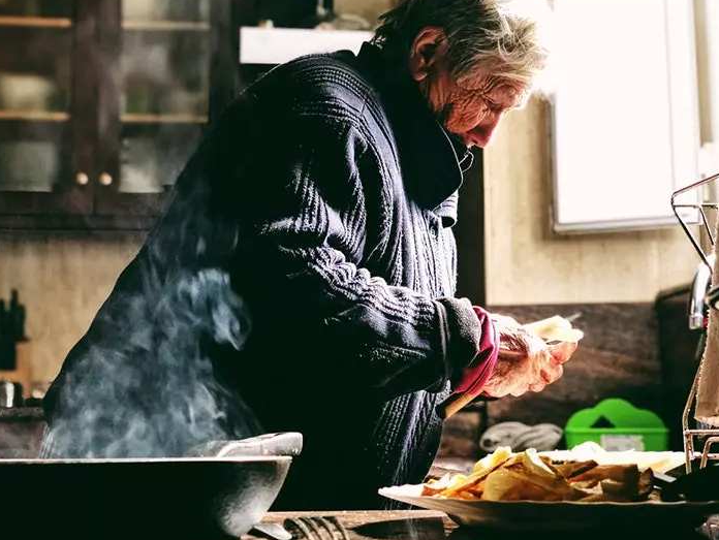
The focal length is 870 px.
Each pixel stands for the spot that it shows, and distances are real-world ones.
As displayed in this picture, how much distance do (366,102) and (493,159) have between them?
1.74 metres

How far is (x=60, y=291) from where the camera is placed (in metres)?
3.39

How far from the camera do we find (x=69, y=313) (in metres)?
3.38

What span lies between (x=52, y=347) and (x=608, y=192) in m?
2.13

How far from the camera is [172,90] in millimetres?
3290

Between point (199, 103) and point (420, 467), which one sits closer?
point (420, 467)

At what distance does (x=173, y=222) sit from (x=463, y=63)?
0.59 metres

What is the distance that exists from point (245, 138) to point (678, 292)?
1.90 metres

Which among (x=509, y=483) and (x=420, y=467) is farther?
(x=420, y=467)

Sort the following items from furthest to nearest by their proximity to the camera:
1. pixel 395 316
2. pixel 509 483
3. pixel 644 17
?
pixel 644 17 → pixel 395 316 → pixel 509 483

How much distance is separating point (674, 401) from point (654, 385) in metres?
0.11

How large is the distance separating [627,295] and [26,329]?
224cm

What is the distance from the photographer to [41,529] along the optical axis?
62cm

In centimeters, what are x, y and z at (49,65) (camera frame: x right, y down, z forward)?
(-116, -76, 325)

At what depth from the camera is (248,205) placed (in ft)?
4.47

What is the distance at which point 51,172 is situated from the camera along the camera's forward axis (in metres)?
3.21

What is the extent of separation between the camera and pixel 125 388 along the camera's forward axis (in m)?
1.54

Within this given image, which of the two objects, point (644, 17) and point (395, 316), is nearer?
point (395, 316)

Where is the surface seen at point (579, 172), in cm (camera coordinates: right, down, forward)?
(76, -33, 300)

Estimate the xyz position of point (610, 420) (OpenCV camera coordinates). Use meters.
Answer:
(0.82, 0.49, 2.83)

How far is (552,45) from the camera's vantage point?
163 cm

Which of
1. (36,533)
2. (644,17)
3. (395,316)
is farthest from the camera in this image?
(644,17)

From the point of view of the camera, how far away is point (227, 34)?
10.6ft
